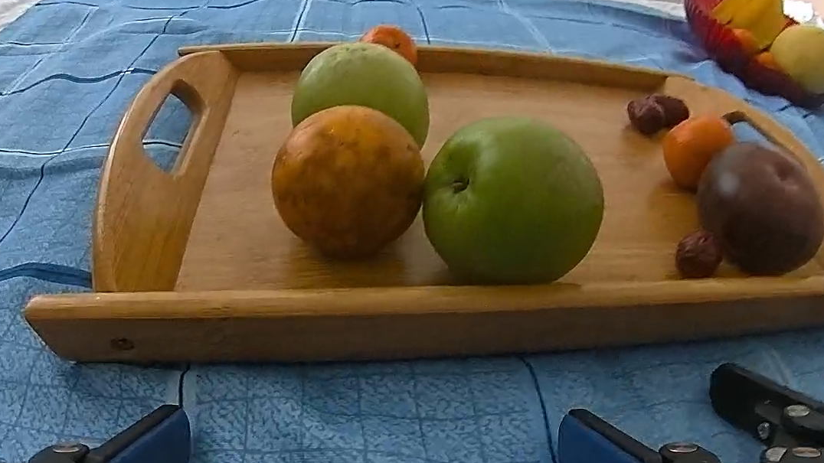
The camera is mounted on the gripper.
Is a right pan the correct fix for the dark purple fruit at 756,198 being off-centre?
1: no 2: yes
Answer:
2
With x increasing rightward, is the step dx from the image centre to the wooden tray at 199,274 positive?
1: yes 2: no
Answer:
2
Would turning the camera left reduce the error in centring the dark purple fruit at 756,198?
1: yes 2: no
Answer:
2
